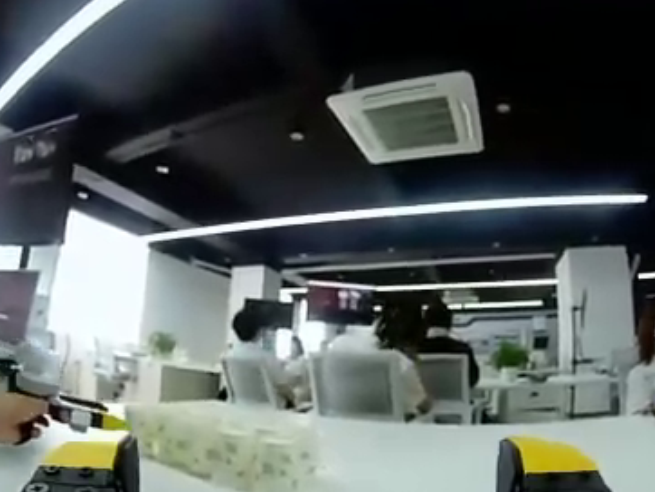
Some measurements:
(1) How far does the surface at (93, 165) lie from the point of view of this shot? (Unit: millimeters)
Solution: Around 3910 millimeters.
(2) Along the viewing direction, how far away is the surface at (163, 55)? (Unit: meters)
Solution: About 2.43 meters.
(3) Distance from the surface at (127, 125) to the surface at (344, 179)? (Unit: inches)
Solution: Looks like 92 inches.
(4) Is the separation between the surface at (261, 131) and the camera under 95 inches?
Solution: No
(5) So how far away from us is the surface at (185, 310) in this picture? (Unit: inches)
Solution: Close to 239 inches.
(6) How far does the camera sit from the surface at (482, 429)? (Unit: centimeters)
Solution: Close to 92 centimeters.
